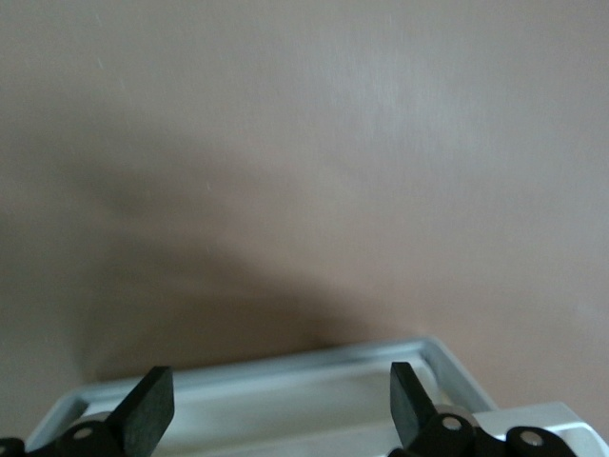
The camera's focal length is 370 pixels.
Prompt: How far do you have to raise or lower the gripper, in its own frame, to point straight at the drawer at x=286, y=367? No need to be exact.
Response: Move the gripper 5cm down.

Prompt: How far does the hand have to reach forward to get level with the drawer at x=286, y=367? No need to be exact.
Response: 11cm ahead.

